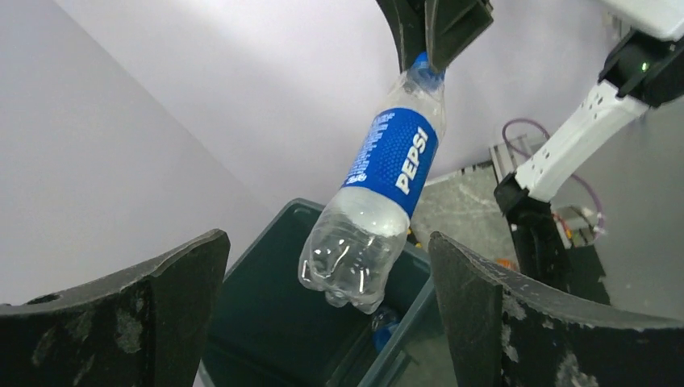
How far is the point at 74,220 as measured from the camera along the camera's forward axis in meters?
0.673

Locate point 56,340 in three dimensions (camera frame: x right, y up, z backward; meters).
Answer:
(-0.050, -0.025, -0.060)

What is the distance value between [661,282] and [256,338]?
653 millimetres

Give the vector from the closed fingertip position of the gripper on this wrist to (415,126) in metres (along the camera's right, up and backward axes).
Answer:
(0.059, 0.066, -0.096)

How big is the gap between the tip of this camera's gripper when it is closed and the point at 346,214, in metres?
0.061

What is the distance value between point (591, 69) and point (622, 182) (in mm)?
251

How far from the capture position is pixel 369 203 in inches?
8.34

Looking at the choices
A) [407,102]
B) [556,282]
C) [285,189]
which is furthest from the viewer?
[285,189]

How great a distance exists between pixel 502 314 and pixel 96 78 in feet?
3.169

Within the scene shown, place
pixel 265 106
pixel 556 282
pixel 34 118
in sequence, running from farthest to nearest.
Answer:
pixel 265 106 > pixel 34 118 > pixel 556 282

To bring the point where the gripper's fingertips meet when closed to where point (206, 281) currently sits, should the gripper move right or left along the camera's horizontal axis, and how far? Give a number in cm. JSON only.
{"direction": "left", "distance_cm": 4.3}

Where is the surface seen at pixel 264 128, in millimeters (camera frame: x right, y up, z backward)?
(-207, 181, -938)

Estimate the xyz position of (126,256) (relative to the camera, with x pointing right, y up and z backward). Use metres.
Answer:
(-0.458, -0.130, -0.736)

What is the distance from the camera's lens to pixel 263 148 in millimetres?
989

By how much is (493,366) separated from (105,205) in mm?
837

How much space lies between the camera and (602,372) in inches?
2.13

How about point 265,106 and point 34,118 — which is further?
point 265,106

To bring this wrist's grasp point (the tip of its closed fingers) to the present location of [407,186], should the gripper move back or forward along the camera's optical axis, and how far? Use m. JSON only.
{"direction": "forward", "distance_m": 0.078}

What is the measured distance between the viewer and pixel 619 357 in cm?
5.1

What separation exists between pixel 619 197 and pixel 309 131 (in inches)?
27.30

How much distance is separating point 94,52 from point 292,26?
0.472m

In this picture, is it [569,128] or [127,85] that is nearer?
[569,128]

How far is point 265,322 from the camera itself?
1.954 feet

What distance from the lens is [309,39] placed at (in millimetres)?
751

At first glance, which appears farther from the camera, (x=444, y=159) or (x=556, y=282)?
(x=444, y=159)

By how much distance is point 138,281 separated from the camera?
86 mm

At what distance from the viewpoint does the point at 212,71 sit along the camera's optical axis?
832mm
